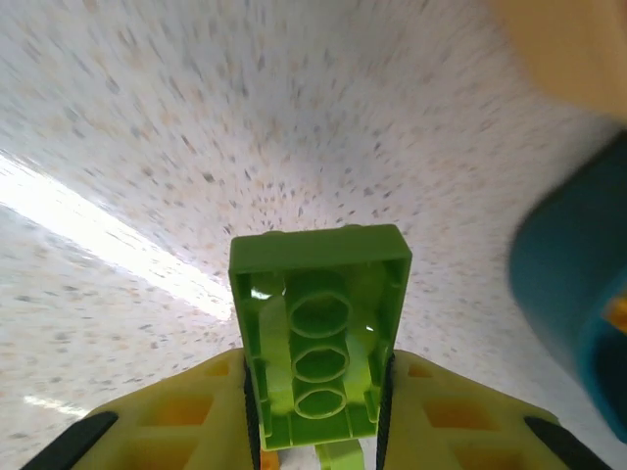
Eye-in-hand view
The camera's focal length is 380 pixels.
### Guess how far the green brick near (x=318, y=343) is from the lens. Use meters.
Approximately 0.082 meters.

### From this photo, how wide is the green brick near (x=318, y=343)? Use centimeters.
Approximately 3.2 centimeters.

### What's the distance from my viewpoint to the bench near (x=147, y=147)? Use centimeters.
Approximately 14.3 centimeters.

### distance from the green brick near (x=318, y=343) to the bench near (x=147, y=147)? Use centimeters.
Approximately 10.5 centimeters.

